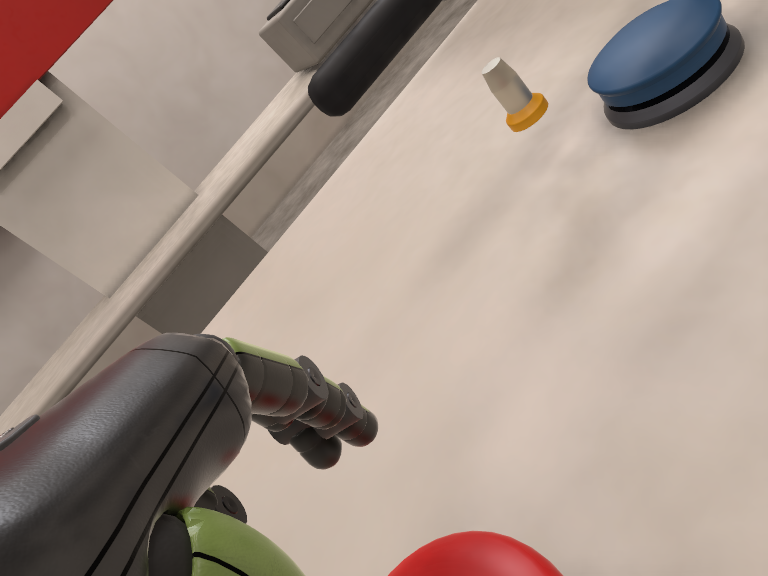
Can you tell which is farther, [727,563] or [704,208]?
[704,208]

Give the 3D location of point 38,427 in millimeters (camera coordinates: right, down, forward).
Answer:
(-56, 23, 96)

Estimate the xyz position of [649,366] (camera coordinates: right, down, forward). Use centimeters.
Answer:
(14.7, 4.4, 32.6)

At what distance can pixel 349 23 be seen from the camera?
183.0cm

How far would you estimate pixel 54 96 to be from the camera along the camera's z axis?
66.33 inches

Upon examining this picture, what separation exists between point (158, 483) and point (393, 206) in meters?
0.64

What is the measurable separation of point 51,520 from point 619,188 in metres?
0.44

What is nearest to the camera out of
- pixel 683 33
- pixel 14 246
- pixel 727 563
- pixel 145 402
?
pixel 145 402

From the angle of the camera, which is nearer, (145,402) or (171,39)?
(145,402)

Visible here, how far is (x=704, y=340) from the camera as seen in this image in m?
0.31

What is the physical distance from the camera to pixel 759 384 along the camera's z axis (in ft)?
0.91

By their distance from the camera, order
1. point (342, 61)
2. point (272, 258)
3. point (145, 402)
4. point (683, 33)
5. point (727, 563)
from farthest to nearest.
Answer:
point (272, 258) > point (683, 33) > point (342, 61) > point (727, 563) > point (145, 402)

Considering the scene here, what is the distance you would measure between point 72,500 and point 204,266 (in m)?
2.01

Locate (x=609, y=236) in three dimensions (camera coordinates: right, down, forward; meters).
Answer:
(0.159, -0.036, 0.414)

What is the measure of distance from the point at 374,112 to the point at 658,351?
3884 millimetres

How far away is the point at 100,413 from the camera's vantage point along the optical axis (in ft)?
0.32

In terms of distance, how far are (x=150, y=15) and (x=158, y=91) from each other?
464 mm

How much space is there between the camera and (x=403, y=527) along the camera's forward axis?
37.9 centimetres

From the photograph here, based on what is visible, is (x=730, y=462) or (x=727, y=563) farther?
(x=730, y=462)

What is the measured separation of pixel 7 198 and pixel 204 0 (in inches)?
106.48

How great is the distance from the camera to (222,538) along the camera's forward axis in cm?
9.2

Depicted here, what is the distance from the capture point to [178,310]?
1.99m

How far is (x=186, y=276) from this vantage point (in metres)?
1.98
